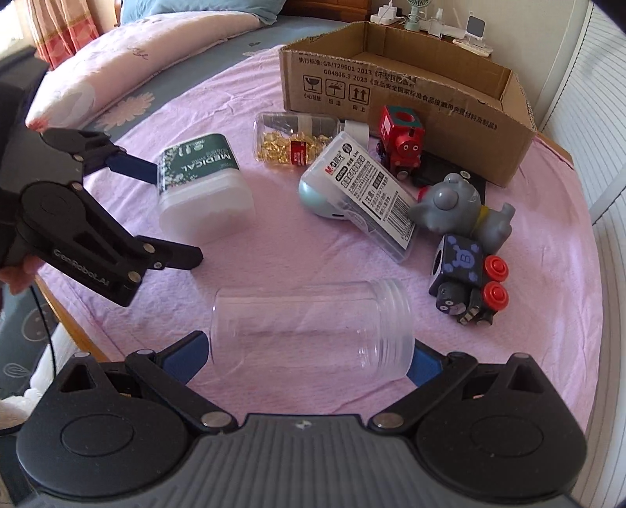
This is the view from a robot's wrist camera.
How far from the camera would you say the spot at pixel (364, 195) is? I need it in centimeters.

It's 18.3 cm away.

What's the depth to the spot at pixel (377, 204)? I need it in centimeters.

18.6 cm.

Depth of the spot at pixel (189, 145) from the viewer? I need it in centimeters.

20.3 cm or so.

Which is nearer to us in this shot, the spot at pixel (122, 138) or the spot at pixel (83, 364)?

The spot at pixel (83, 364) is closer to the camera.

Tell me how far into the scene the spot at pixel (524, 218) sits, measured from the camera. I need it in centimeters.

Its depth is about 21.8 cm.

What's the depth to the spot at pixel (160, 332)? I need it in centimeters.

Somewhere near 16.9 cm.

